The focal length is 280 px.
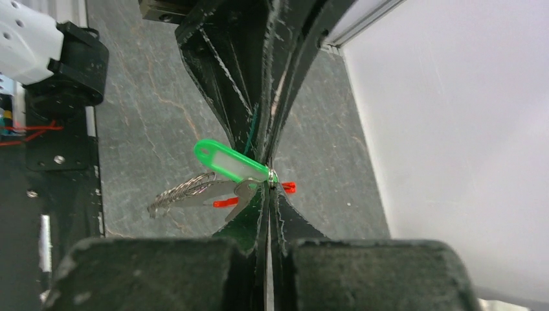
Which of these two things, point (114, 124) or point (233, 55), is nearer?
point (233, 55)

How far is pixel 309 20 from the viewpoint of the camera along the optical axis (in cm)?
11.9

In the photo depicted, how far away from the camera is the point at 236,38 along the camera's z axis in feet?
0.45

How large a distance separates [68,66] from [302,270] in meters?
0.36

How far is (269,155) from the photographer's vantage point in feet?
0.50

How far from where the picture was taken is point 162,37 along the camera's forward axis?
537 millimetres

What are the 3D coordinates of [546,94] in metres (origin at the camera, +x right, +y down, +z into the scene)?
(0.557, -0.127, 0.567)

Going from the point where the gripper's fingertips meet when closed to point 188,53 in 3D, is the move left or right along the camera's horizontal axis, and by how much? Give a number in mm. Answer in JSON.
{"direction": "left", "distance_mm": 44}

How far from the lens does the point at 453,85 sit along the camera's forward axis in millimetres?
692

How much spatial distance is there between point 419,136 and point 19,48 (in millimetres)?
812

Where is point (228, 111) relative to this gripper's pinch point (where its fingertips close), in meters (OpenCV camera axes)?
(-0.023, -0.041, 0.004)

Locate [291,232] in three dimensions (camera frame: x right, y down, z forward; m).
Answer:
(0.005, 0.022, 0.082)

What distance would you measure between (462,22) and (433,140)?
0.29m

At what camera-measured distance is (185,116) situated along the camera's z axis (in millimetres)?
521

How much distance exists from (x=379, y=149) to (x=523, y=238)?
388 mm

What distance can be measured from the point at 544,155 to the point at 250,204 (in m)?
0.74

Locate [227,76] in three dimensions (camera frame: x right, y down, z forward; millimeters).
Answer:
(-24, -42, 146)

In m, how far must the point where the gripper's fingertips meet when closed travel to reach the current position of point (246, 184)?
0.01

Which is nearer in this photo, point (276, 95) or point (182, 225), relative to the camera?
point (276, 95)

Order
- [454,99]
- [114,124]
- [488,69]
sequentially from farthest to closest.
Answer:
[454,99] > [488,69] > [114,124]

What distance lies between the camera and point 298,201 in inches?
24.84

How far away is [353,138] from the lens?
0.82m

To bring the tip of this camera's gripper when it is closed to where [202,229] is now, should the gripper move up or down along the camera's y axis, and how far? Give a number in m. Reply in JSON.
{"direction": "down", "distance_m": 0.110}

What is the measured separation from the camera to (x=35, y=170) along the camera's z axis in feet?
1.20

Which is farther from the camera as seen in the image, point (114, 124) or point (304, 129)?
point (304, 129)

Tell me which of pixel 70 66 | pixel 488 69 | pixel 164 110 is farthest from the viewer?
pixel 488 69

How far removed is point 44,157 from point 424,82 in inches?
32.58
